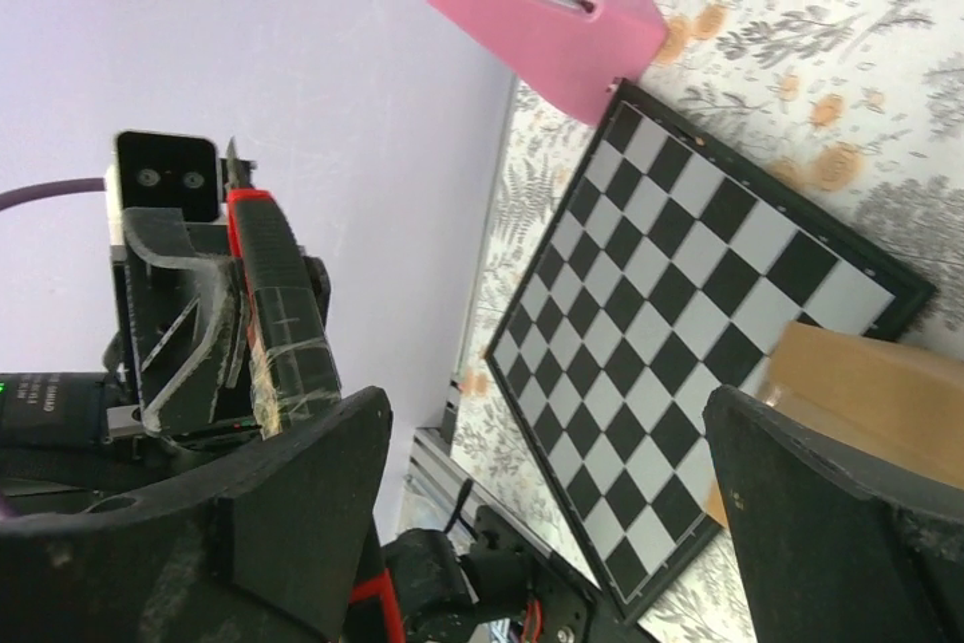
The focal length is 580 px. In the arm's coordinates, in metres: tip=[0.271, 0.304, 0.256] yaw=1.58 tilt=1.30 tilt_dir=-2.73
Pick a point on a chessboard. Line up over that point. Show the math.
Chessboard: at (688, 257)
Going straight down, the gripper lands at: (950, 423)
Error right in the image ≈ -0.141 m
Error up in the image ≈ 0.123 m
Image right, in the arm's axes = (cos(yaw), sin(yaw)) = (cos(1.58), sin(1.58)) = (-0.009, 1.000)
Image up, in the arm's axes = (-sin(yaw), cos(yaw)) = (-1.000, -0.009)
Move = error right × image right + error up × image up = -0.141 × (-0.009, 1.000) + 0.123 × (-1.000, -0.009) = (-0.122, -0.142) m
Target = tip + move = (0.271, 0.304) + (-0.122, -0.142) = (0.149, 0.162) m
Length of the move = √((-0.122)² + (-0.142)²) = 0.187 m
Lined up before the move (within 0.02 m)? 0.187 ≥ 0.02, so no
